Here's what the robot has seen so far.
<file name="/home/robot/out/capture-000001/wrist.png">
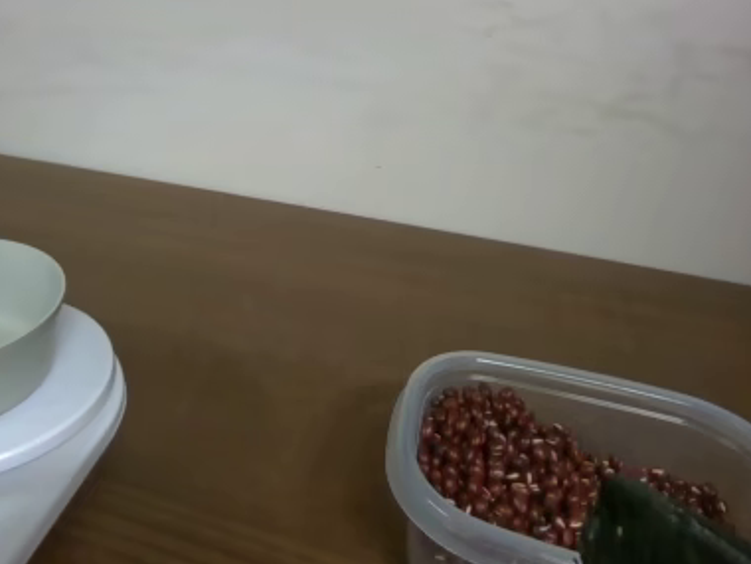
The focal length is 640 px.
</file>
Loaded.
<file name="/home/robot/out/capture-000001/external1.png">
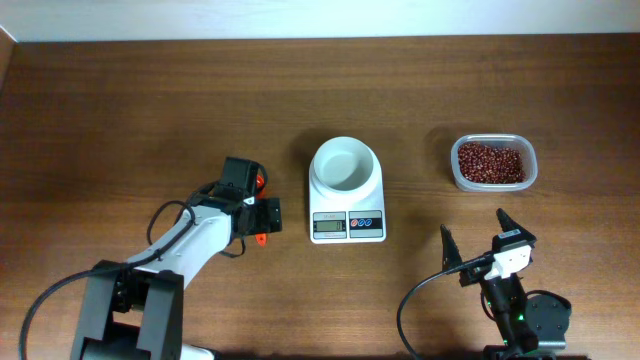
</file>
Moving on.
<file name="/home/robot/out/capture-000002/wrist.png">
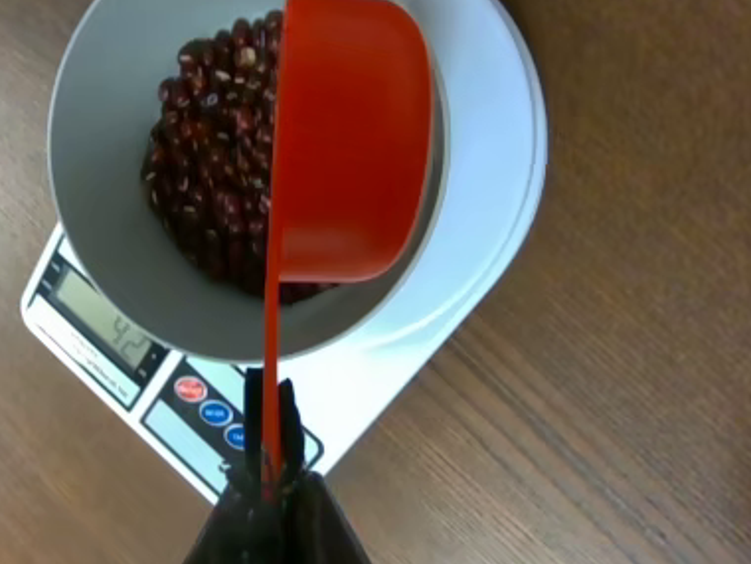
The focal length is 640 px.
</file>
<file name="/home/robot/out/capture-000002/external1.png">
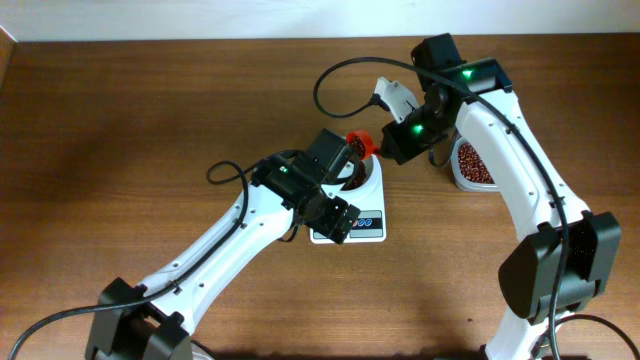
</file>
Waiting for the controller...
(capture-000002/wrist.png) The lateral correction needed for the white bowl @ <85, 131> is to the left.
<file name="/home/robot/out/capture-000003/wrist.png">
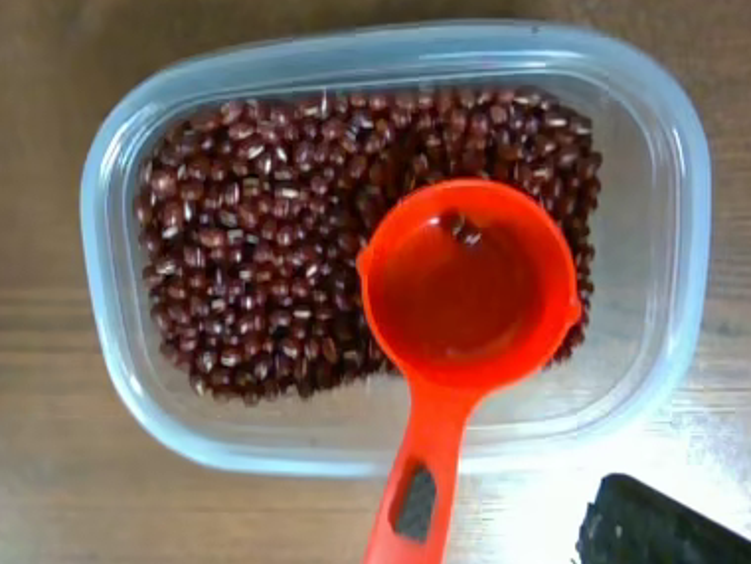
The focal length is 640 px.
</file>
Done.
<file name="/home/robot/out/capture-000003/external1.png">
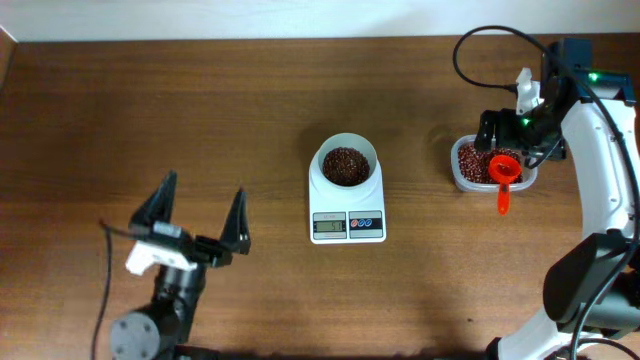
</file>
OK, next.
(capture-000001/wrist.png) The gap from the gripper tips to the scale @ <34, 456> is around 23.4 cm.
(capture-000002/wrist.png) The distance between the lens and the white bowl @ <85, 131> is 20.6 cm.
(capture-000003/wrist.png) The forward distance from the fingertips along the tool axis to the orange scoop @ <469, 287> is 10.1 cm.
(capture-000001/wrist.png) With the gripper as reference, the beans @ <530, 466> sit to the right.
